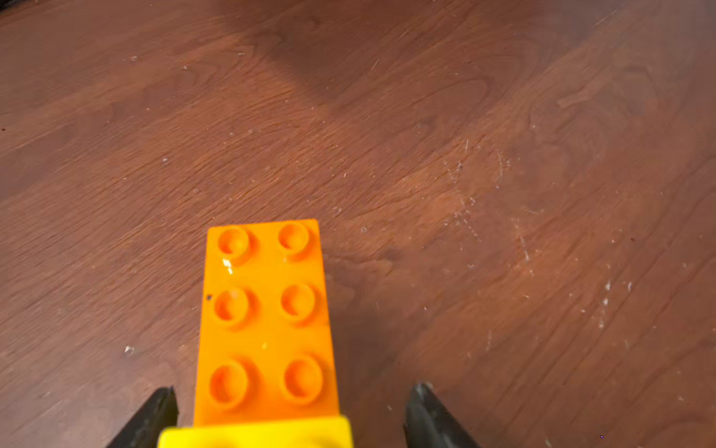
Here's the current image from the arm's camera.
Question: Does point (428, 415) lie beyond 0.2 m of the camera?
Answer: nope

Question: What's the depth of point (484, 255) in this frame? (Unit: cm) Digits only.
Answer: 17.1

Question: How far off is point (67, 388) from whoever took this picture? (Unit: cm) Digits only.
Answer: 11.9

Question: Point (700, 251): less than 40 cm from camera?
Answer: yep

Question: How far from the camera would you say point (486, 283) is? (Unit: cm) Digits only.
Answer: 16.4

